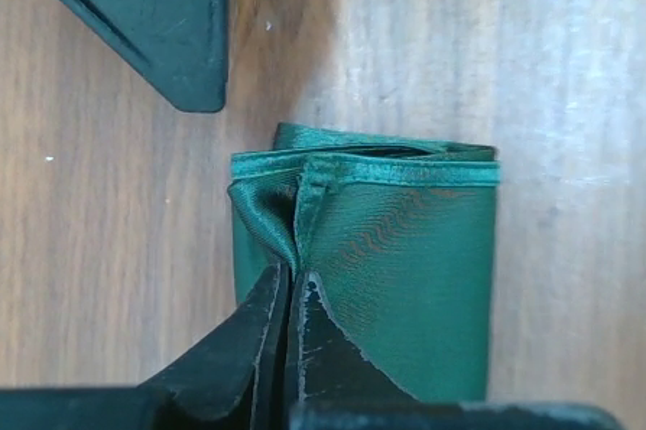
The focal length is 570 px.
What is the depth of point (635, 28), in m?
0.183
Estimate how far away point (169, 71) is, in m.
0.134
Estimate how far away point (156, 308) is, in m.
0.203
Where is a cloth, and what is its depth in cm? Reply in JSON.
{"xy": [390, 215], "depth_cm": 16.1}
